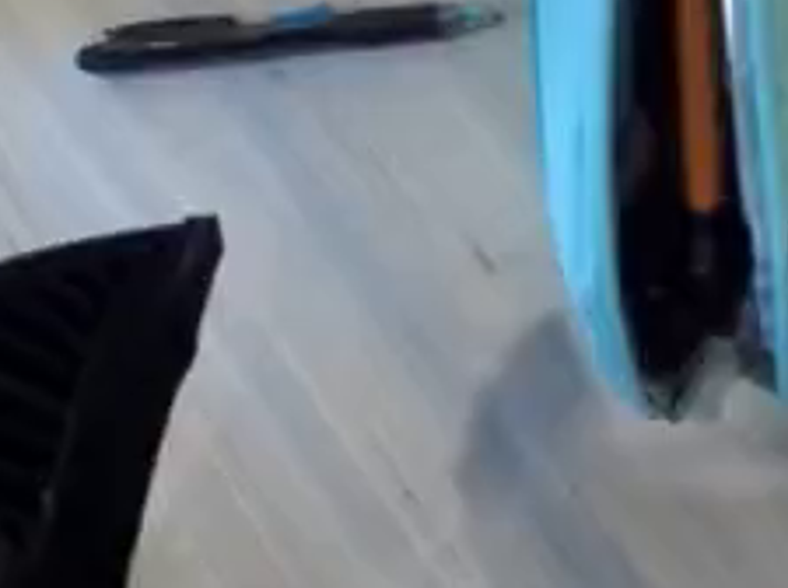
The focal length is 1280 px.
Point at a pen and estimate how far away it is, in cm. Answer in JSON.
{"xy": [173, 43], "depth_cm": 42.4}
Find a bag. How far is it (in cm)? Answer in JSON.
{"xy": [670, 190], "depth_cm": 35.3}
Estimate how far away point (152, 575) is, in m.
0.413
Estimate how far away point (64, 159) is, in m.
0.439
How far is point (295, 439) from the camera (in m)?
0.407
